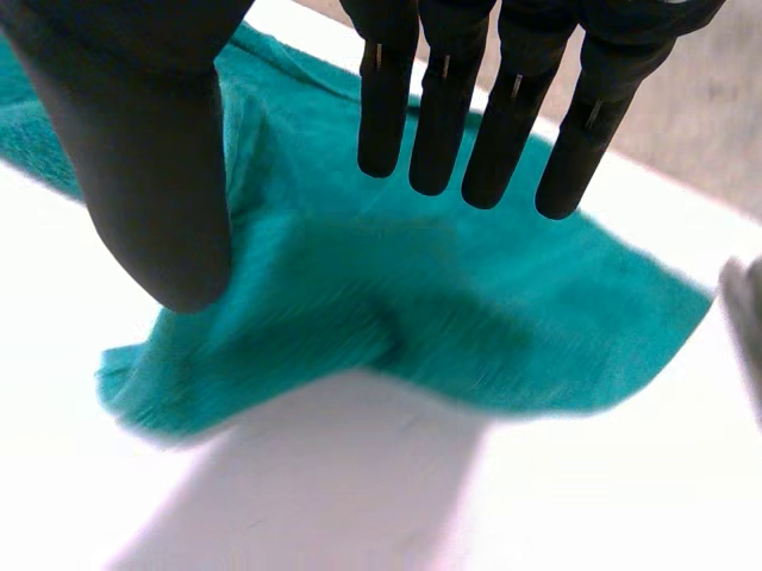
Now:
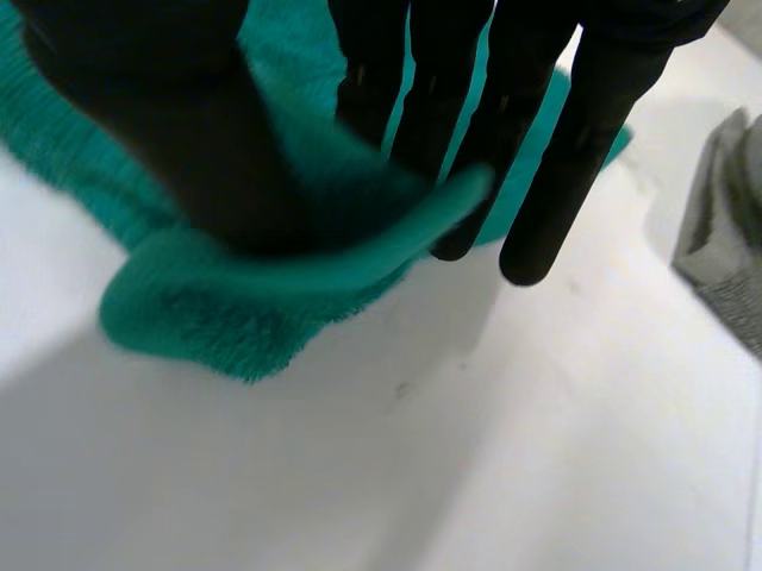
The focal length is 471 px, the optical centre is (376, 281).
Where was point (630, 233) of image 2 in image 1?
[716, 414]
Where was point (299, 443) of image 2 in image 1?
out of view
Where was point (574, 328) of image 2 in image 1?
[732, 551]
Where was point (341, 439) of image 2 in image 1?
out of view
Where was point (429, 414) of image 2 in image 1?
out of view
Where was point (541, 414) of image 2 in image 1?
out of view
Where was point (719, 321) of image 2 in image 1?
out of view
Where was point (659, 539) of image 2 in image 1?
out of view
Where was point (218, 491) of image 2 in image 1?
out of view
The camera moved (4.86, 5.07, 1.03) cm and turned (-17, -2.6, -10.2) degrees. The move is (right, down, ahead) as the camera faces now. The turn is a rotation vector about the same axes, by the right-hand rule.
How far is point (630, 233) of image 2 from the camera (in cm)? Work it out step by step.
Same point in image 1: (716, 414)
Lens distortion: small
Without the rotation = (716, 414) rotated by (17, 2.6, 10.2) degrees = (713, 331)
Parallax in y = 331 - 233 = 98 px
Pixels from centre = 331 - 281 = 50 px
Depth = (focal length * move down - pixels from centre * move ahead) / parallax = (471 * 5.07 - 50 * 1.03) / 98 = (2387.97 - 51.5) / 98 = 2336.47 / 98 = 23.8 cm
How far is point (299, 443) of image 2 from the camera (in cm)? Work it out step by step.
Same point in image 1: out of view, so can't triangulate
Estimated depth: about 12.6 cm
